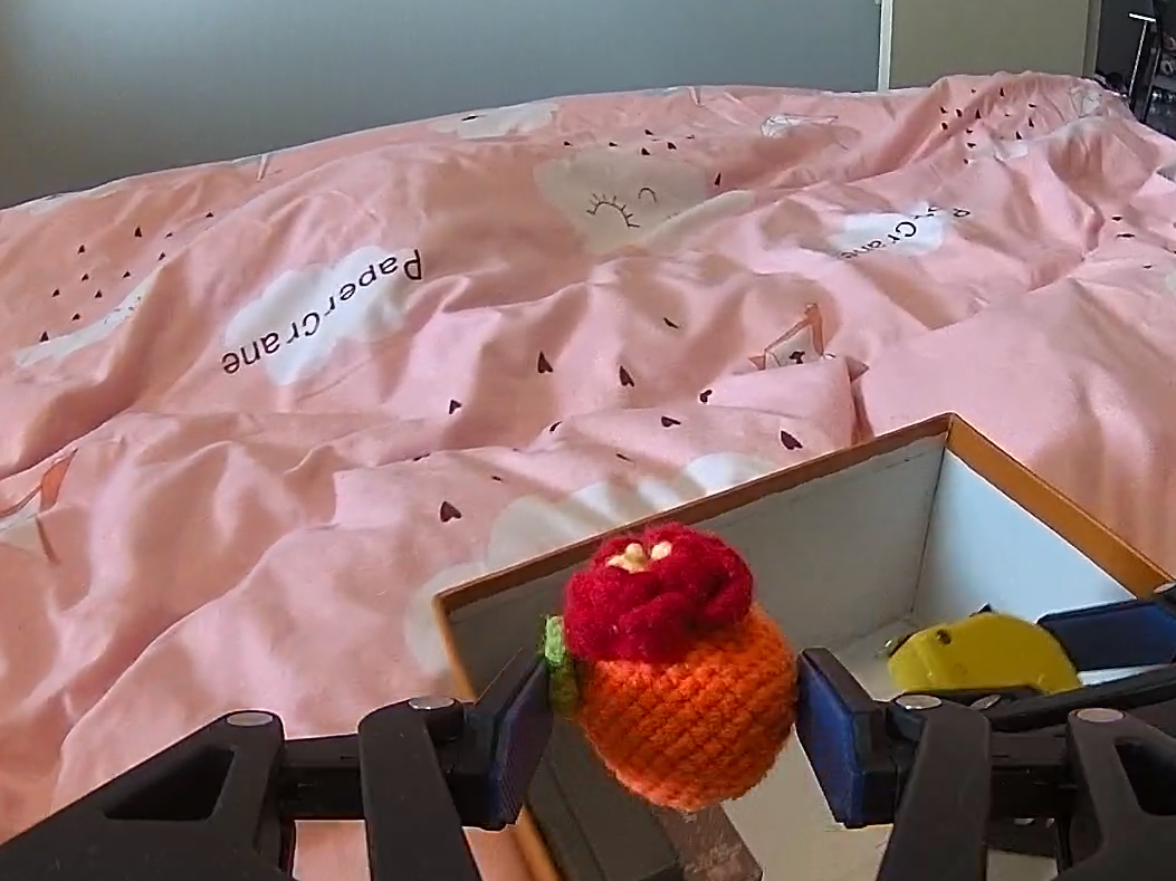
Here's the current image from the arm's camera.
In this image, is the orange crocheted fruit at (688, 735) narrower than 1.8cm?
nope
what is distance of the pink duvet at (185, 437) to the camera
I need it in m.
0.462
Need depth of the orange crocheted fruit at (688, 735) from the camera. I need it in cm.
12.9
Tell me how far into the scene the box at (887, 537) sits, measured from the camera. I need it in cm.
34.8
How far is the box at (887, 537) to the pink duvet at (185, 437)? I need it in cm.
42.2
